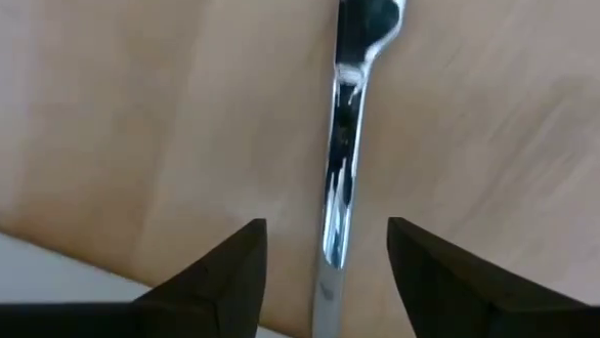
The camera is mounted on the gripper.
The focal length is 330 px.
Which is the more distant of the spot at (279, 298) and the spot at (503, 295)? the spot at (279, 298)
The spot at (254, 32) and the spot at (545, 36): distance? 3.4 in
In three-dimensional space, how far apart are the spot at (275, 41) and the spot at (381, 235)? 3.1 in
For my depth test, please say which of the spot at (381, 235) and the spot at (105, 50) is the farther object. the spot at (381, 235)
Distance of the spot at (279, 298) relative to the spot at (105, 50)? 4.3 in
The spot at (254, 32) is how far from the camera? 3.9 in
